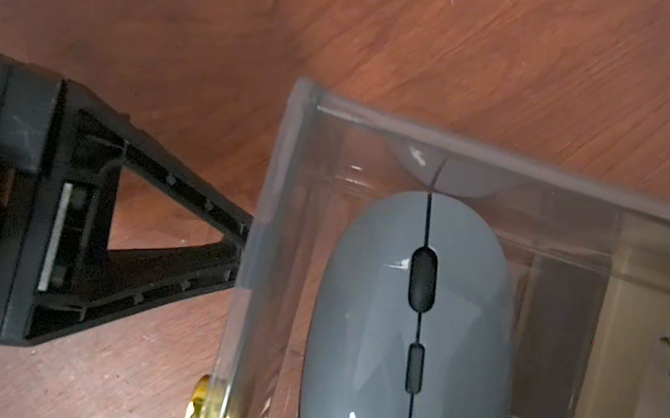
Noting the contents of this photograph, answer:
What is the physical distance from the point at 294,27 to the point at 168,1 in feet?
0.19

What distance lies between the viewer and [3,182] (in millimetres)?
134

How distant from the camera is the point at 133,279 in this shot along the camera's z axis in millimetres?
169

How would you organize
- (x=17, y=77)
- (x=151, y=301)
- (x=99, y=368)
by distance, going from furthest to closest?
(x=99, y=368)
(x=151, y=301)
(x=17, y=77)

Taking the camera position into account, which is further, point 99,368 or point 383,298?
point 99,368

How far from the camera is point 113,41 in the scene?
253 millimetres

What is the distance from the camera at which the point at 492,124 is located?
253 mm

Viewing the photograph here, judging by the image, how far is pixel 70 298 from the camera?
0.494 feet

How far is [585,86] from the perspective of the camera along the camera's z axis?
0.26m

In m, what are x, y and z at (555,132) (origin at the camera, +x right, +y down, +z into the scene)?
(0.116, -0.037, 0.253)

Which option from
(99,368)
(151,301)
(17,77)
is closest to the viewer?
(17,77)

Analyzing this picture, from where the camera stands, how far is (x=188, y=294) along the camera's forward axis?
18.3 cm

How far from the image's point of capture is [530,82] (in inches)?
10.03

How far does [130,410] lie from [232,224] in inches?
4.48

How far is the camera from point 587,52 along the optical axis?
25.6 cm

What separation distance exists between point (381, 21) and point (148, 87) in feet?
0.37

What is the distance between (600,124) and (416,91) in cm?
10.0

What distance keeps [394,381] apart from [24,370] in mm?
192

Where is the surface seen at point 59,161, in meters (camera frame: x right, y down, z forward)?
(-0.068, -0.010, 0.140)

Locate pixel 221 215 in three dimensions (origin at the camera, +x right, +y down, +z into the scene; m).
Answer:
(-0.039, 0.003, 0.186)

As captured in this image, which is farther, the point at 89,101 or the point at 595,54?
the point at 595,54
